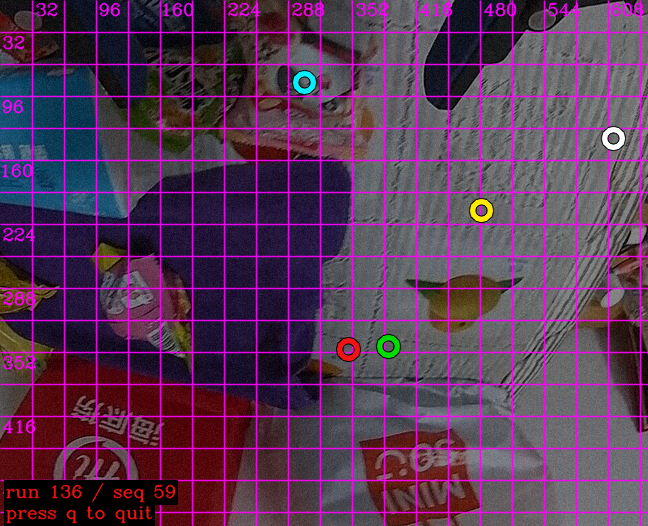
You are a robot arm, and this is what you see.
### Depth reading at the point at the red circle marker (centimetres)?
34.5

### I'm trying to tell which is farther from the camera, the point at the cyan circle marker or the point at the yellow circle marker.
point at the yellow circle marker

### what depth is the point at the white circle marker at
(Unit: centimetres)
19.2

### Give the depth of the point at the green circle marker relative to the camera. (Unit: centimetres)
33.8

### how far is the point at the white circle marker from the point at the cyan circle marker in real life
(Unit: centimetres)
19.2

